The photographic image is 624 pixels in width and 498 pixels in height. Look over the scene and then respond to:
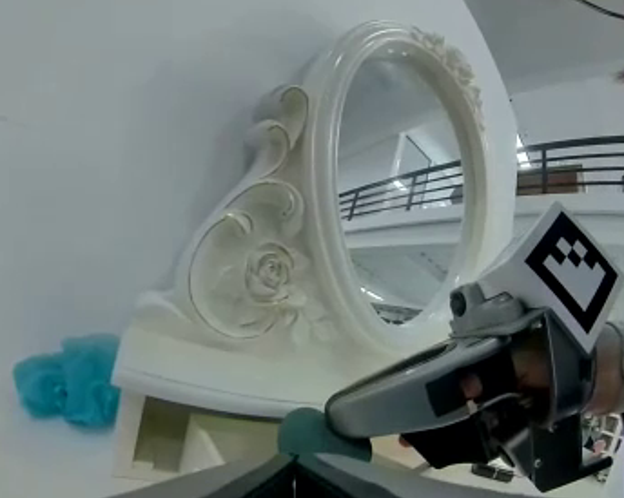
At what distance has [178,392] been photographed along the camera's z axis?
0.419 ft

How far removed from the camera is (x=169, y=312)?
0.775 feet

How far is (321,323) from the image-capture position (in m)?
0.35

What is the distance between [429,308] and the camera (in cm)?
55.9

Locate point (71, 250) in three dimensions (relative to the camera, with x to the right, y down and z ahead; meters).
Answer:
(-0.234, -0.012, 0.218)

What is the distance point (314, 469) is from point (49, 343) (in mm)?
283

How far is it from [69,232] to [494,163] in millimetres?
896

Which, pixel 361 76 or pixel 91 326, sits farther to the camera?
pixel 361 76

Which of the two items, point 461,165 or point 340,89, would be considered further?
point 461,165

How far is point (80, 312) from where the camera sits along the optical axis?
0.21 meters

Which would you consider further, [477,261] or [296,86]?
[477,261]

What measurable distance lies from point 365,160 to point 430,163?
8.85 inches

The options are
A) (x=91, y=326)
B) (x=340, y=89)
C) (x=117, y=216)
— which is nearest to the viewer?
(x=91, y=326)

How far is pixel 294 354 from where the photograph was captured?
318mm

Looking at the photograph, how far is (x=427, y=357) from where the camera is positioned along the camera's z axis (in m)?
0.17

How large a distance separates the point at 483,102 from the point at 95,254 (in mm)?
865

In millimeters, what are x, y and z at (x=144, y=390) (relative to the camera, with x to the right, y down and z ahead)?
(-93, 74, 120)

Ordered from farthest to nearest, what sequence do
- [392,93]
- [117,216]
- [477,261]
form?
[477,261] > [392,93] > [117,216]

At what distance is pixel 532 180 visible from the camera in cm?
283.3

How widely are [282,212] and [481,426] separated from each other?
27.5 cm

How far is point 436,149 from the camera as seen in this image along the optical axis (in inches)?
24.43

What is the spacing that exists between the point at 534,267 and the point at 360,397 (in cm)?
11.4

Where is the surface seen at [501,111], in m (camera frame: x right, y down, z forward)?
(0.654, -0.513, 0.867)
